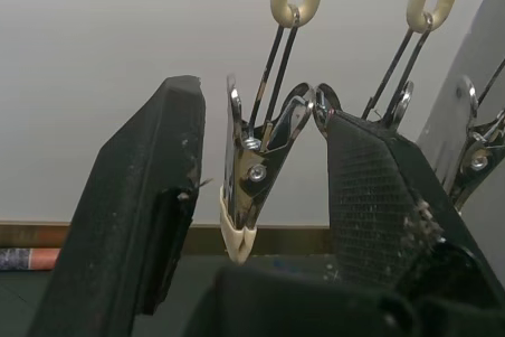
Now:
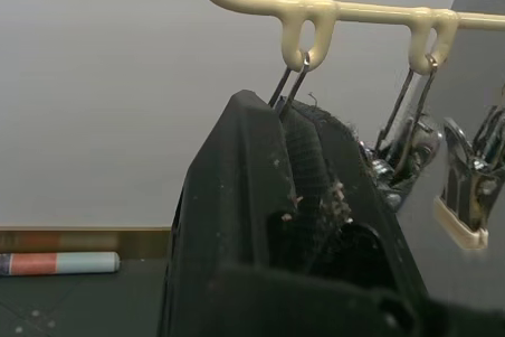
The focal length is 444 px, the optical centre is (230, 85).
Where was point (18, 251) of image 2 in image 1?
[37, 246]
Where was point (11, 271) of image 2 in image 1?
[31, 265]
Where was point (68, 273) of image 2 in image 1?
hidden
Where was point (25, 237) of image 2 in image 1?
[43, 233]
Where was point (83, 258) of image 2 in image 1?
hidden
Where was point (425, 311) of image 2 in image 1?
on the gripper
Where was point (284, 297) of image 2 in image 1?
on the gripper
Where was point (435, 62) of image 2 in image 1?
moved
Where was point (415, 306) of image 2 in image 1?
on the gripper
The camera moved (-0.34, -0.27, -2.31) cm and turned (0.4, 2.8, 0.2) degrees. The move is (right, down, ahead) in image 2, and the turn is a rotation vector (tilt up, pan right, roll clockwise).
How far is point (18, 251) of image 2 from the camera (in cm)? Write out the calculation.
In image 1: (37, 246)
Lens distortion: small
With the camera's turn undone = (37, 246) rotated by (-0.4, -2.8, -0.2) degrees = (11, 254)
Disparity in x = 11 - 18 = -7 px, too small to triangulate
Depth ~ 91.3 cm
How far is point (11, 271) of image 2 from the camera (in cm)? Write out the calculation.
In image 1: (31, 265)
Lens distortion: small
With the camera's turn undone = (31, 265) rotated by (-0.4, -2.8, -0.2) degrees = (4, 274)
Disparity in x = 4 - 11 = -7 px, too small to triangulate
Depth ~ 89.7 cm
